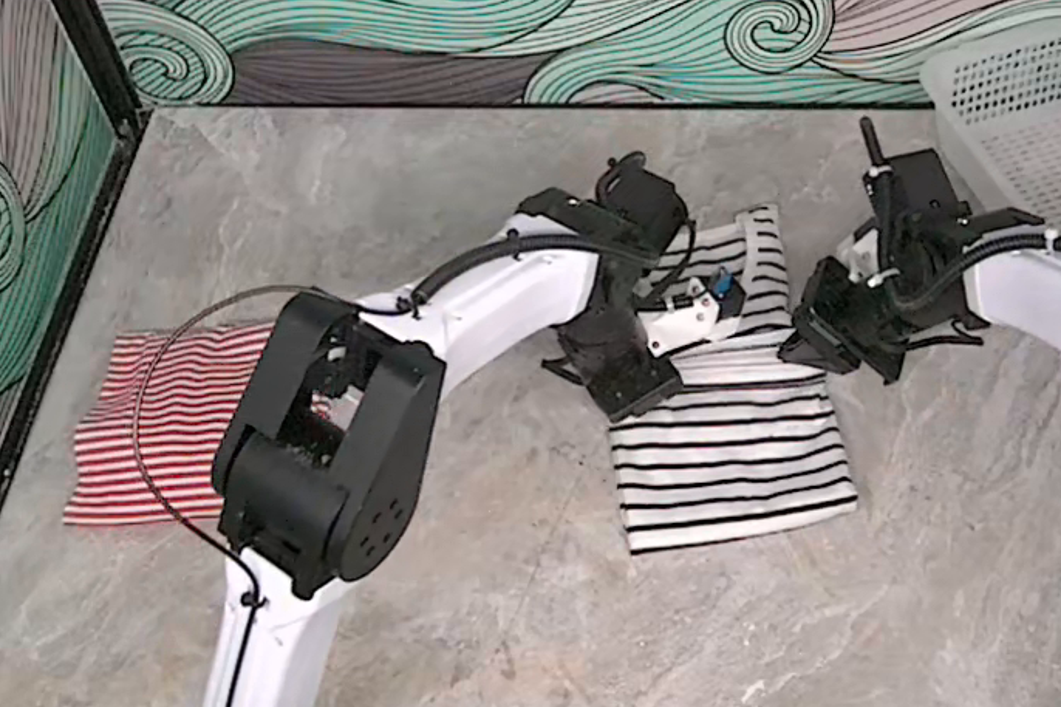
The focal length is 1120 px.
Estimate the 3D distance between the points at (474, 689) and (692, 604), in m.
0.18
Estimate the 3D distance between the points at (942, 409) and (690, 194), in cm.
33.2
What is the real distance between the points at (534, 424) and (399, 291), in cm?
41.6
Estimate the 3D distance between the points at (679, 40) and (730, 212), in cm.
20.8
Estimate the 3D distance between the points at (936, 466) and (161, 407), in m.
0.66
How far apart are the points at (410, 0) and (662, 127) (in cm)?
30.0
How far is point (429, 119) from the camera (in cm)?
123.2
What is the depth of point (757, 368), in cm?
98.4
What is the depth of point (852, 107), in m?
1.25
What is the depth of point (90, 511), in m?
0.93
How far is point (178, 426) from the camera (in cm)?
94.2
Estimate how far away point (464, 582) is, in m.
0.90
